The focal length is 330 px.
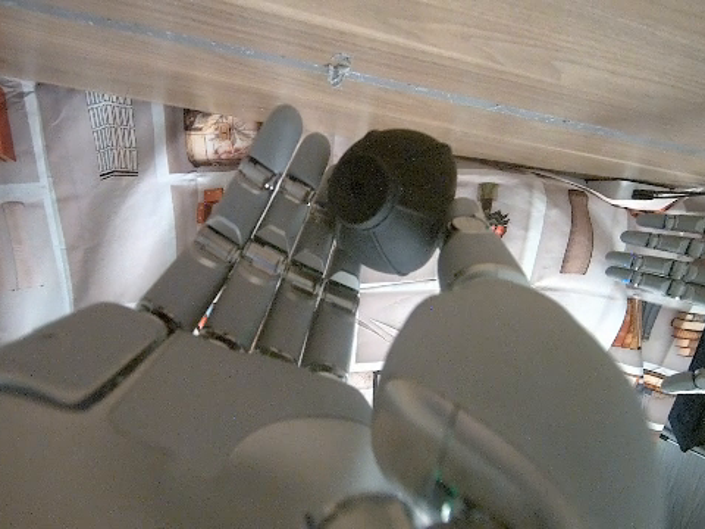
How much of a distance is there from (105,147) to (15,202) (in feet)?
0.527

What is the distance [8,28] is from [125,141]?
0.736 ft

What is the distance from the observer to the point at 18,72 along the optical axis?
1.275ft

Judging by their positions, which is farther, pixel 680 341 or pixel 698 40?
pixel 680 341

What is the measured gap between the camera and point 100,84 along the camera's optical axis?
0.409 meters

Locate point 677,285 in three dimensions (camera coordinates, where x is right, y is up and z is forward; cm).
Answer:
(30.7, -2.0, 35.4)

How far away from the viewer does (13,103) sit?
1.433ft

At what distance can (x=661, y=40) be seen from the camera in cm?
23.1

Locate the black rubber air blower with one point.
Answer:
(394, 194)

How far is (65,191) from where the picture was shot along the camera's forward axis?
0.475 m

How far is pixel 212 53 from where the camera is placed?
293mm

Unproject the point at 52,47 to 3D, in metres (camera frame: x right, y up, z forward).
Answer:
(-0.308, 0.205, 0.305)

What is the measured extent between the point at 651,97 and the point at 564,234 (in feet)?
1.466

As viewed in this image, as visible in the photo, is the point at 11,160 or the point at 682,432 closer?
the point at 11,160

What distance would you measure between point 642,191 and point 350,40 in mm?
765

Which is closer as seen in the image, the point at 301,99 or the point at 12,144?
the point at 301,99

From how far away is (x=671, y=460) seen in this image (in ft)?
5.601

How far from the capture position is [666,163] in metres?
0.575
